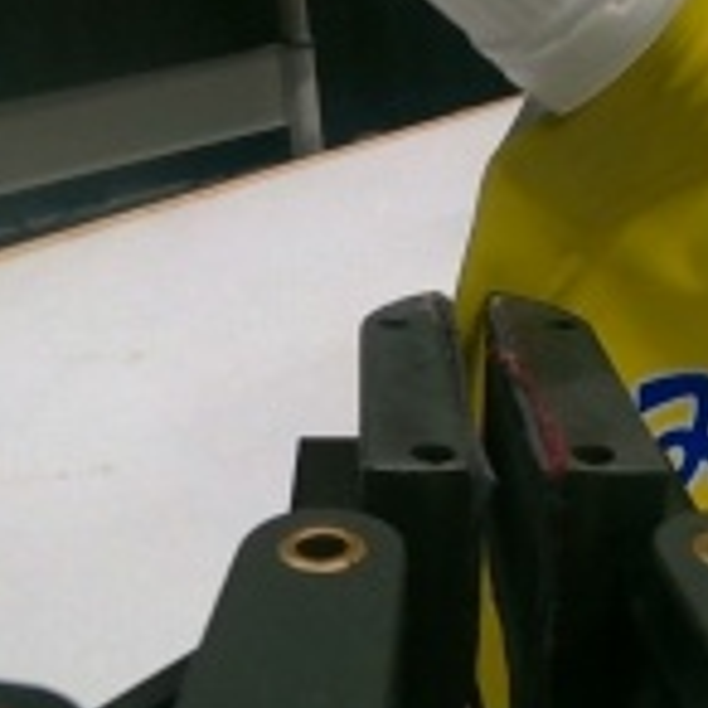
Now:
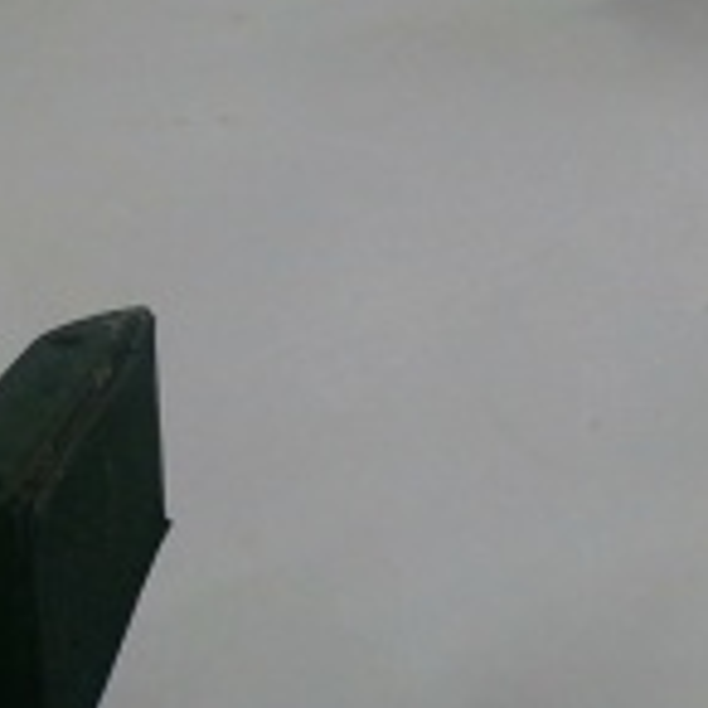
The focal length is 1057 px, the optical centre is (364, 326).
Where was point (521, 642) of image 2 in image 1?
out of view
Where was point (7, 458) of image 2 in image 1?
on the gripper
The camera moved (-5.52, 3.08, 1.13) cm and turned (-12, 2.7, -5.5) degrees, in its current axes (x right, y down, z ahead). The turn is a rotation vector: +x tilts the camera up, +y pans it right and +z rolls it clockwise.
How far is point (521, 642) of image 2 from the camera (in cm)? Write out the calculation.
Match in image 1: out of view, so can't triangulate
Depth ~ 19.3 cm
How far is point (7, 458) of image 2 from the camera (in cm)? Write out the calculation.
Match in image 1: it moves with the camera, so can't triangulate
Depth ~ 7.5 cm
